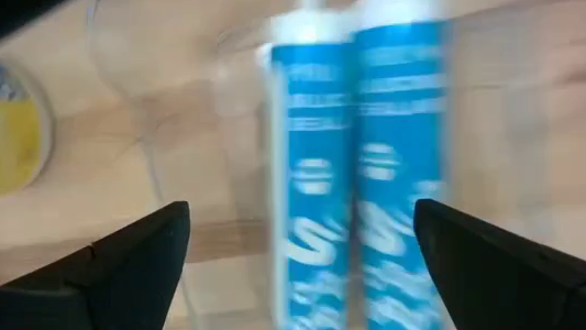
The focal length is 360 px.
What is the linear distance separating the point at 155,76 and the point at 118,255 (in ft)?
0.643

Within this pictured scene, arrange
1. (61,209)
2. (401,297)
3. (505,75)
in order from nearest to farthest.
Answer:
1. (401,297)
2. (505,75)
3. (61,209)

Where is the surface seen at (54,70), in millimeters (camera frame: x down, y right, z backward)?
(-68, -172, -243)

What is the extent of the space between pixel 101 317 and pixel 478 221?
86 mm

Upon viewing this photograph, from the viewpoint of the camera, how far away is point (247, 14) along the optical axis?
22.3 cm

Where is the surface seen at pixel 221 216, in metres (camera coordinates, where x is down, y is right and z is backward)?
(0.037, -0.052, -0.257)

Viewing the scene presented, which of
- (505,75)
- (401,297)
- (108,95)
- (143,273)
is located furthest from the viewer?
(108,95)

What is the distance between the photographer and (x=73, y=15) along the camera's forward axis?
232mm

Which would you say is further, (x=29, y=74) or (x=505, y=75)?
(x=29, y=74)

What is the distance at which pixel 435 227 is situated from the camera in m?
0.097

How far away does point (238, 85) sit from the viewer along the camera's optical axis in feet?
0.767

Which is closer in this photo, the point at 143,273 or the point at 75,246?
the point at 143,273

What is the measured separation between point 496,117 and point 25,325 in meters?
0.246

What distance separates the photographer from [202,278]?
0.889 feet

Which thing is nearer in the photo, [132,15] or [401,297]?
[401,297]

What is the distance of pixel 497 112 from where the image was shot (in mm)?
224

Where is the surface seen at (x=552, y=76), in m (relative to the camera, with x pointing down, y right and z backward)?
(-0.053, 0.153, -0.217)

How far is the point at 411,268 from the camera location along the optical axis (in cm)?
18.6

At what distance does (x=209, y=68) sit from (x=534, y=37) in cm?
19.9

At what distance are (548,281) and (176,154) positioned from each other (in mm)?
227

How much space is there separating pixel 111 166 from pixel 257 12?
153 mm

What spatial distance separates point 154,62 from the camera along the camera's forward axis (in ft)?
0.772

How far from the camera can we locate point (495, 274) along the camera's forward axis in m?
0.076
